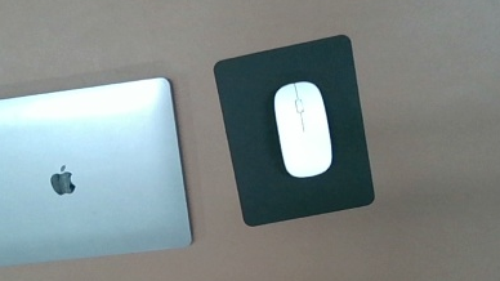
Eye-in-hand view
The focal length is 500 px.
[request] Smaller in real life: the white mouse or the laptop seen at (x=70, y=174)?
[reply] white mouse
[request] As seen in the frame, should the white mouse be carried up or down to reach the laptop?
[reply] down
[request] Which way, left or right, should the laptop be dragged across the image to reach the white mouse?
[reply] right
